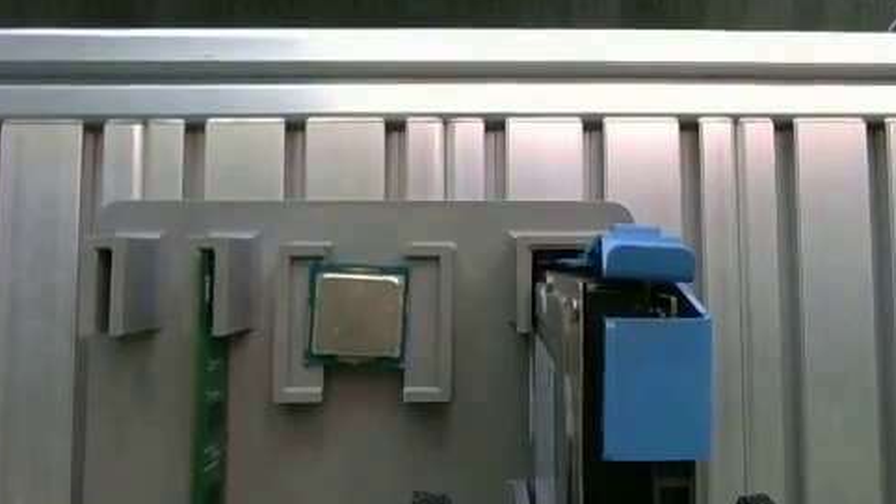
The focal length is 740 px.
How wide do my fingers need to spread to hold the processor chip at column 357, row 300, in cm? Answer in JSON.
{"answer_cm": 3.4}

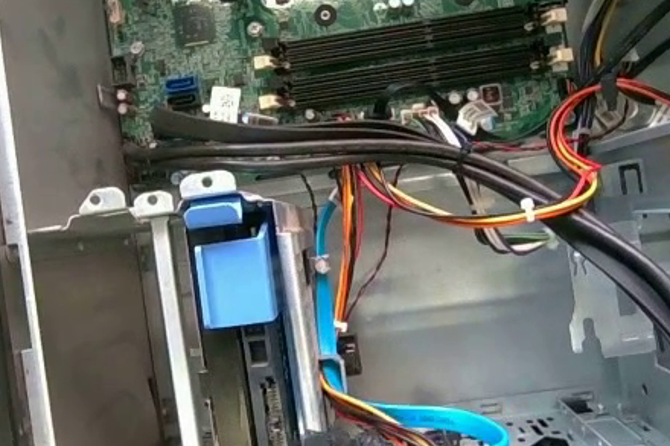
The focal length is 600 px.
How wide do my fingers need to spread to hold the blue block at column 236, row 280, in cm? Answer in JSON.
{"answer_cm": 2.3}

